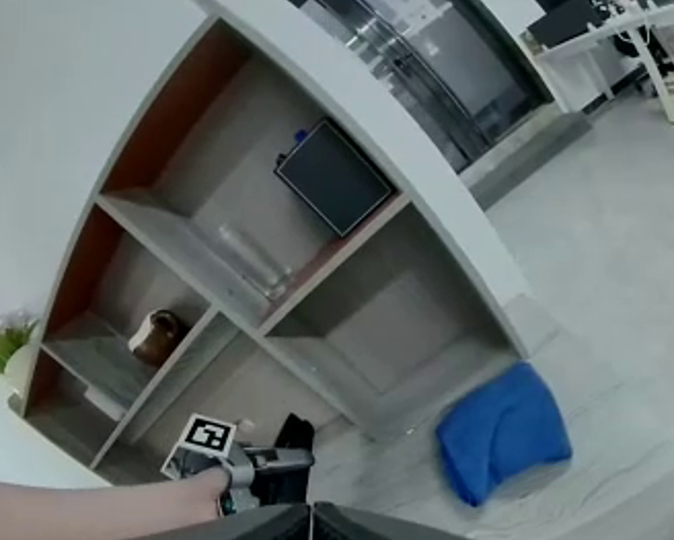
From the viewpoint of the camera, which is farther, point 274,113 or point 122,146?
point 274,113

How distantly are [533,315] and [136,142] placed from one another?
591mm

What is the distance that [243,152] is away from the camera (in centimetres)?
44.8

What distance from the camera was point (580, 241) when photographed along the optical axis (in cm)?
168.6

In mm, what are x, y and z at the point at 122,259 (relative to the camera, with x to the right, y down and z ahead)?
(-384, -36, 502)

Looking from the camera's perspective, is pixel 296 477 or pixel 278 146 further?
pixel 278 146

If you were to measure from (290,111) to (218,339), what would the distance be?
0.39m

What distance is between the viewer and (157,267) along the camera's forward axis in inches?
19.92

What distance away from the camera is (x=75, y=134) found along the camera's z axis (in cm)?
44.2

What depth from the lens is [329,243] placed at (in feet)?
1.53

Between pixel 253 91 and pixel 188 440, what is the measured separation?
1.537 ft

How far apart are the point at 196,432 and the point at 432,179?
0.48 metres

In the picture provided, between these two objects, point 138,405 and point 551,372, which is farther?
point 138,405

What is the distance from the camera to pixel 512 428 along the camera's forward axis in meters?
0.28

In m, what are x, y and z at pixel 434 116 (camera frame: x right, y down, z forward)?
(1.015, -1.654, 3.243)

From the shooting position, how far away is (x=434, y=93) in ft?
10.42

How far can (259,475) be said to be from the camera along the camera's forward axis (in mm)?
325

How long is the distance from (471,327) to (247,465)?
42.3cm

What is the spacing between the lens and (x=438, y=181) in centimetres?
46.9

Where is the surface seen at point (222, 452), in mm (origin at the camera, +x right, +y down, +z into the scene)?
(-137, 212, 310)

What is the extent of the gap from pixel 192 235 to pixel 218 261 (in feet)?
0.19

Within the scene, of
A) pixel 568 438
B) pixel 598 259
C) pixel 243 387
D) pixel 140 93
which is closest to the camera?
pixel 568 438

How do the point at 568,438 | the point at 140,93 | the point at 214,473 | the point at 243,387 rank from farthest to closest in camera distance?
the point at 243,387
the point at 140,93
the point at 214,473
the point at 568,438
